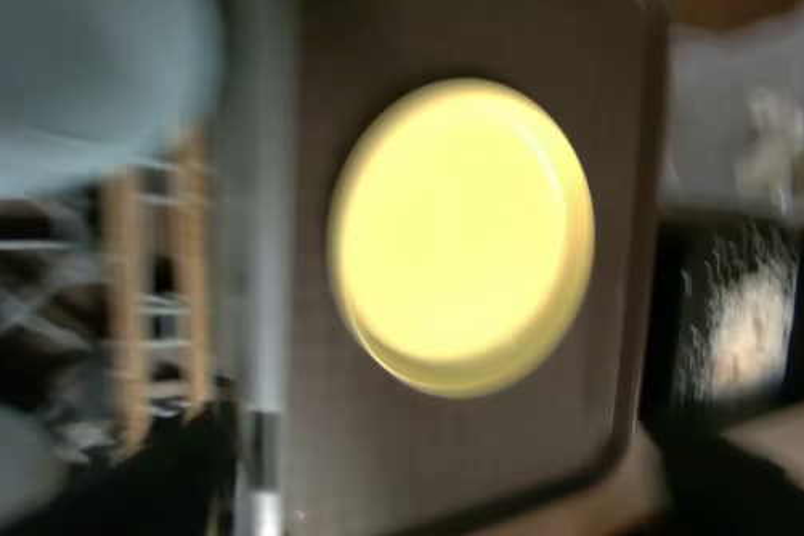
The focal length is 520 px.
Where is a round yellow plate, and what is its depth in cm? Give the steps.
Position in the image: (461, 228)
Edges: (461, 79), (461, 395)
Span in pixels = 395 - 79 = 316 px
Physical span ≈ 20.3 cm
Distance = focal length * physical span / span in pixels = 520 * 20.3 / 316 = 33.4 cm
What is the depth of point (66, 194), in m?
0.222
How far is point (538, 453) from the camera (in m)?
0.393
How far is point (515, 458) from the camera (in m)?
0.382
